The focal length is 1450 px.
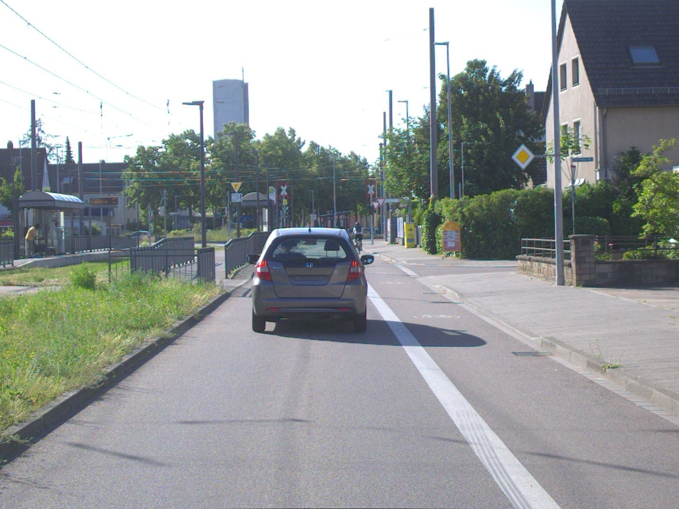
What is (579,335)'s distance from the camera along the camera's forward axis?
1888 centimetres

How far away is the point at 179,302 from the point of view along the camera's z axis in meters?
22.7

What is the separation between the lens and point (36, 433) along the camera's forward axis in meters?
10.4

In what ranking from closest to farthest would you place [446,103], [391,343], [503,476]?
[503,476]
[391,343]
[446,103]

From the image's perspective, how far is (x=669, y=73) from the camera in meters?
58.0

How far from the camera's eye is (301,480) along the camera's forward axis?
8914 millimetres

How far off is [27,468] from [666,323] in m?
12.9

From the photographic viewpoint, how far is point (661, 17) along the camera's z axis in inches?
2380

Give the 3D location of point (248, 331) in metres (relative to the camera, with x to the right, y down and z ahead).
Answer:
(-1.31, 1.09, 20.95)

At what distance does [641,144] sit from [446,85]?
10.8 meters

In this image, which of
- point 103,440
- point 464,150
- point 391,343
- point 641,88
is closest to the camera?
point 103,440

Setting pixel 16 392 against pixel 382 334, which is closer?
pixel 16 392

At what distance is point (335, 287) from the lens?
1996 cm

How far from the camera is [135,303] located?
21678 mm

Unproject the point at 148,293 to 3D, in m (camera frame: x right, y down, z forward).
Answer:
(-2.97, 0.61, 22.58)

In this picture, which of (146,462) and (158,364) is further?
(158,364)

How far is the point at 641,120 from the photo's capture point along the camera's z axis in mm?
56931

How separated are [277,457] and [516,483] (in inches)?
71.6

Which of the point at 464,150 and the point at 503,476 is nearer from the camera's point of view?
the point at 503,476

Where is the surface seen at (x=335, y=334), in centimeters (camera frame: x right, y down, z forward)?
(-6, 111, 2033)

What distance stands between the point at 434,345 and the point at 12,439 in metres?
9.71

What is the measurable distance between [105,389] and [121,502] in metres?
5.25

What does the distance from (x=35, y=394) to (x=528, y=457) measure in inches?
171
